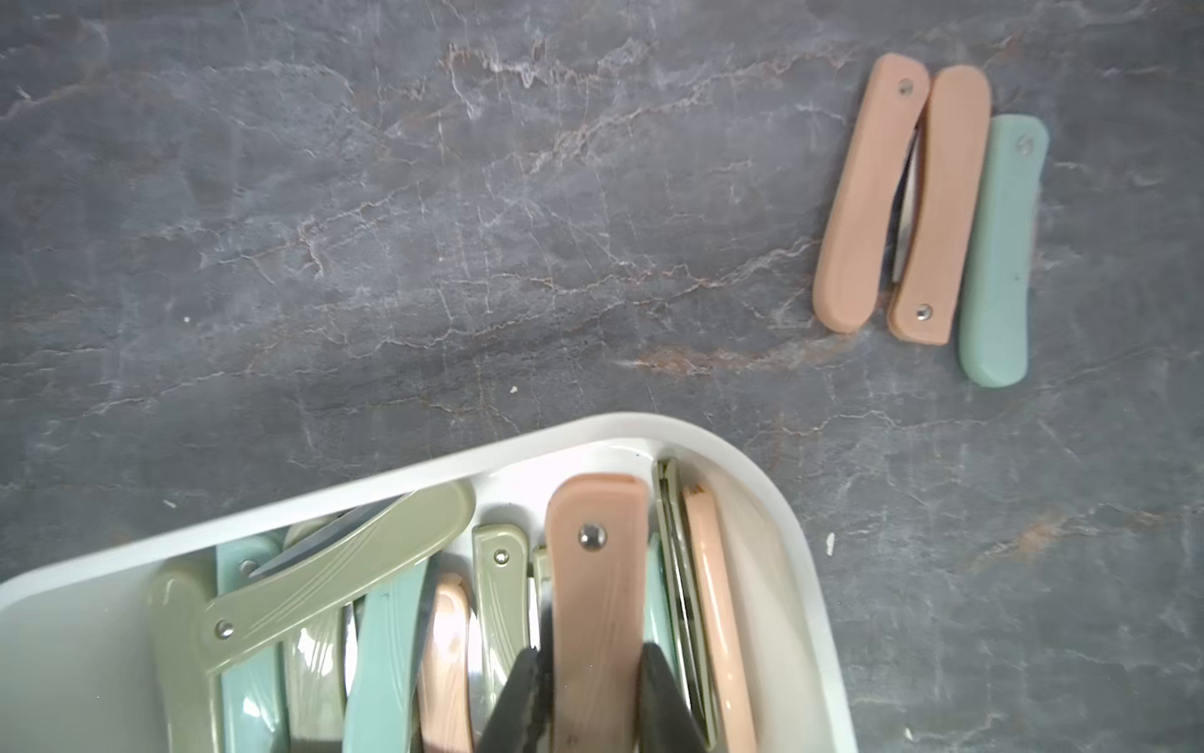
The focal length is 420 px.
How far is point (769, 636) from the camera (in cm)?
14.8
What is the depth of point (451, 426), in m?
0.17
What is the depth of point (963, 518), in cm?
17.5
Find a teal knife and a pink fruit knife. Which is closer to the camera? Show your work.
Teal knife: pixel (1001, 261), depth ≈ 16.4 cm
Pink fruit knife: pixel (597, 588), depth ≈ 8.3 cm
Comparison: 8.3 < 16.4
Closer: pink fruit knife
